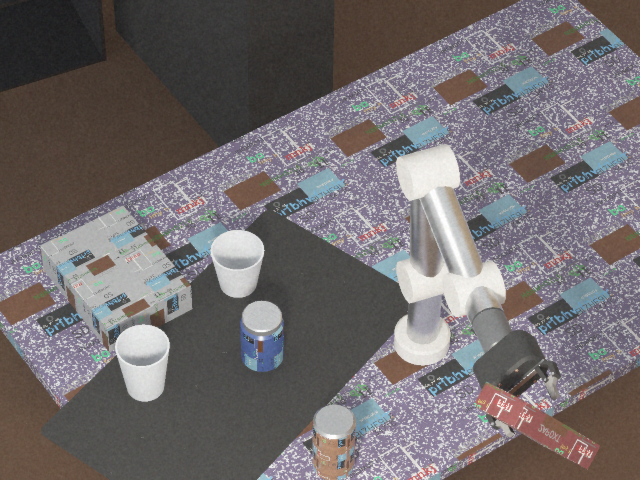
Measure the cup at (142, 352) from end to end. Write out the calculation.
True span ≈ 12.3 cm
Edge pixels: (142, 325), (142, 400)
Span in the image = 400 - 325 = 75 px
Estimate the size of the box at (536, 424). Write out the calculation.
True span ≈ 19.7 cm
Edge pixels: (480, 392), (593, 457)
Span in the image = √((593 - 480)² + (457 - 392)²) = 130 px
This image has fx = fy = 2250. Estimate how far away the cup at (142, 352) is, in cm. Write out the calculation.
Distance from the camera = focal length · true span / span in the image = 2250 · 12.3 / 75 = 369.0 cm
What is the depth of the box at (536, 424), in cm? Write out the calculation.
Distance from the camera = focal length · true span / span in the image = 2250 · 19.7 / 130 = 341.0 cm
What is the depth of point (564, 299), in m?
3.776
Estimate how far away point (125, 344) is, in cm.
360.0
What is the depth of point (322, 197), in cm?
391.9
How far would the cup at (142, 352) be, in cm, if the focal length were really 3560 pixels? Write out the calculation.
Distance from the camera = focal length · true span / span in the image = 3560 · 12.3 / 75 = 583.8 cm
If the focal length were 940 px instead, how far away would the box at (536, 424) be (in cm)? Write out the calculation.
Distance from the camera = focal length · true span / span in the image = 940 · 19.7 / 130 = 142.4 cm
